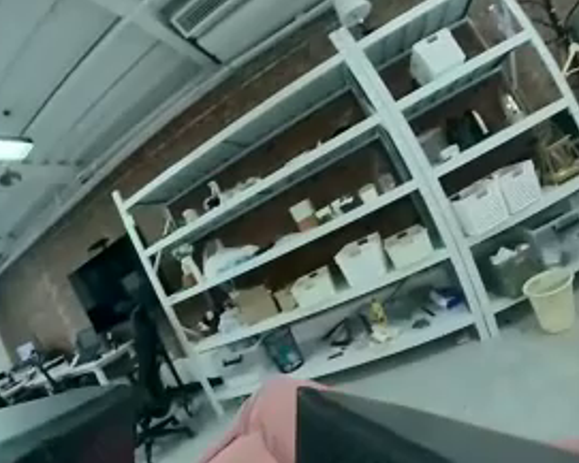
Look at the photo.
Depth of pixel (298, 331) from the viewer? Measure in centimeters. ~312.2 centimeters
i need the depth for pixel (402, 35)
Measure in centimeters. ~214.4 centimeters
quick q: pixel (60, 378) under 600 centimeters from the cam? yes
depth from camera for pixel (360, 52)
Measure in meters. ~1.989 meters
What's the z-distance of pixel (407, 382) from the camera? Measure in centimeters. ~206.4 centimeters
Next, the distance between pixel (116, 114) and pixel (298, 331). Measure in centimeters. ~305.3 centimeters
